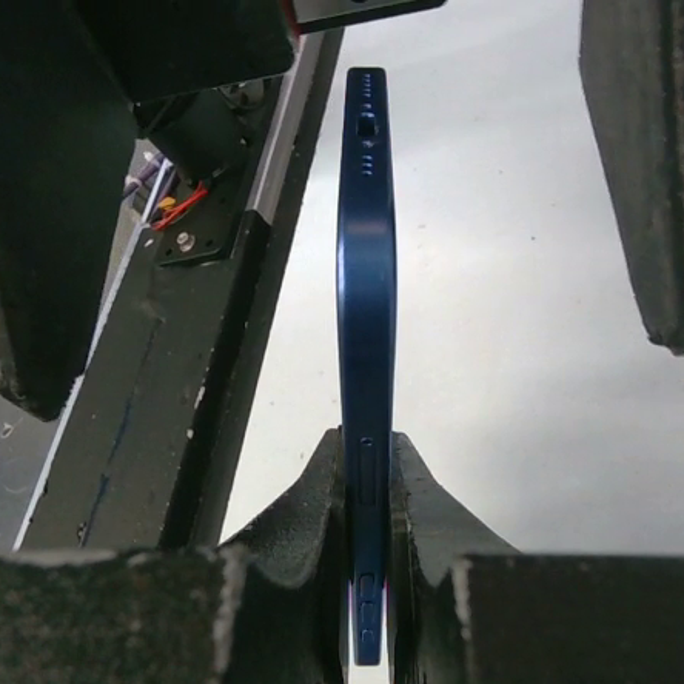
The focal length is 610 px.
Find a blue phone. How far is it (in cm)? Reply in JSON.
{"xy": [365, 208], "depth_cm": 8.5}
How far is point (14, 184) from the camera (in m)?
0.09
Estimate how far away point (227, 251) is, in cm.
42.8
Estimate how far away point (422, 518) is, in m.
0.09
